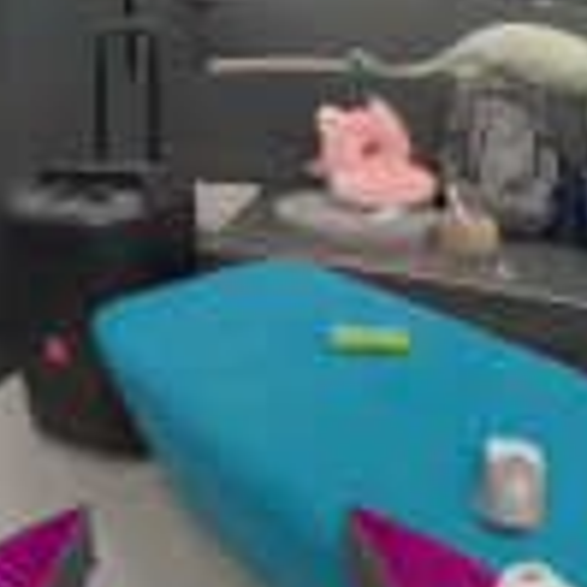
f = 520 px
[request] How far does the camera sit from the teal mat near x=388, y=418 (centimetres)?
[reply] Roughly 56.8 centimetres from the viewpoint.
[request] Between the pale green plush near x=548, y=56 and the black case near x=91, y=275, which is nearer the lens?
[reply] The black case, it seems.
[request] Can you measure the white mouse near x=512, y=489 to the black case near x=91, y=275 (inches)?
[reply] It comes to 28.8 inches.
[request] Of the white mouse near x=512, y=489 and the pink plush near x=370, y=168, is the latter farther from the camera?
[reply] Yep
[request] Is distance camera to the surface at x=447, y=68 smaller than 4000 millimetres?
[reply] Yep
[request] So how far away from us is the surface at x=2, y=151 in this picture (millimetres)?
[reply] It's roughly 1143 millimetres from the lens.
